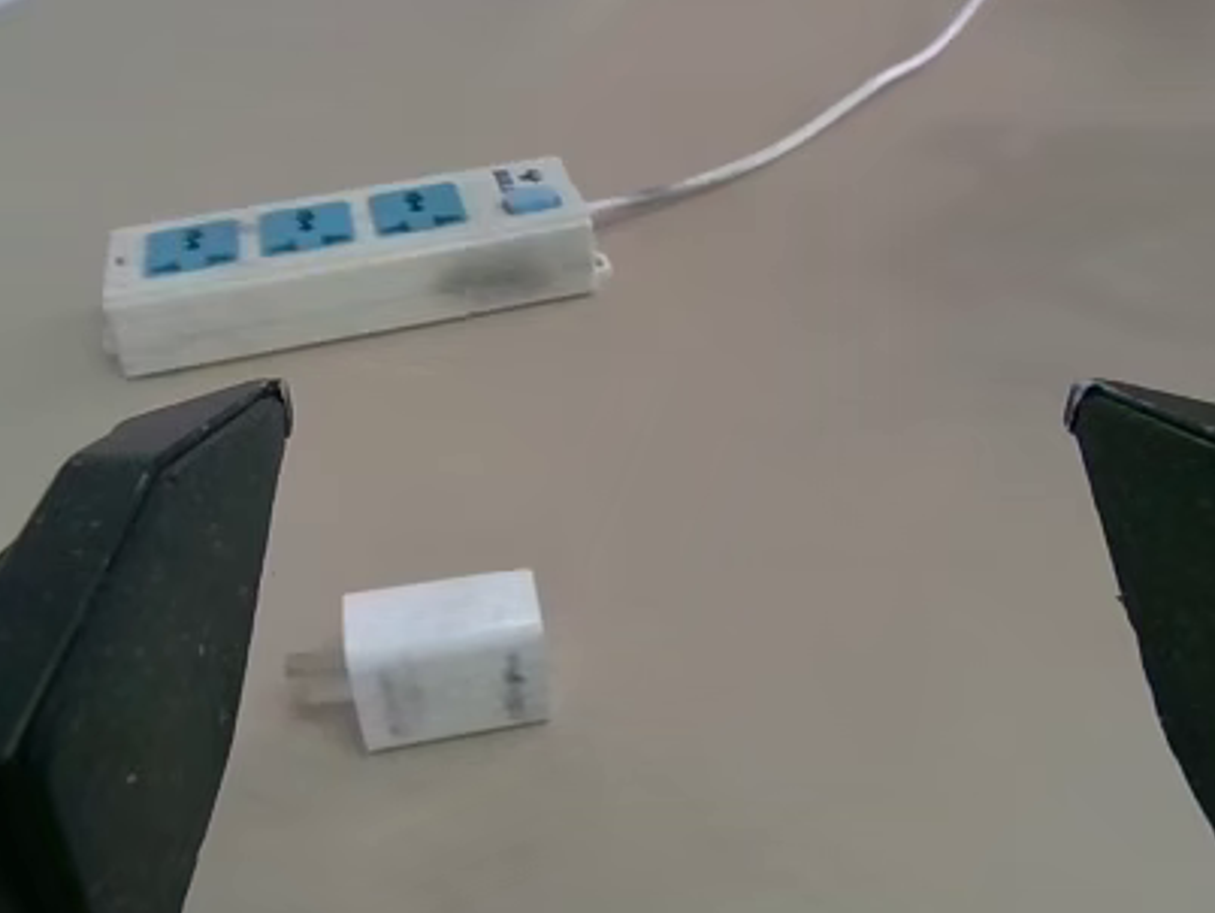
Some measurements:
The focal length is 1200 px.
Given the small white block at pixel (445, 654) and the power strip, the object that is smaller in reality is the small white block.
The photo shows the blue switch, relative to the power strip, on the left.
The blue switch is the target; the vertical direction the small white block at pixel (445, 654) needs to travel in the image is up.
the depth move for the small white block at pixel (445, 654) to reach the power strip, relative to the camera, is farther
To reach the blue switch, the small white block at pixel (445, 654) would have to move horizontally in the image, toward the left.
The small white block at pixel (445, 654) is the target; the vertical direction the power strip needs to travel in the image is down.
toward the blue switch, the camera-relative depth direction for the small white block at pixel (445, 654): farther
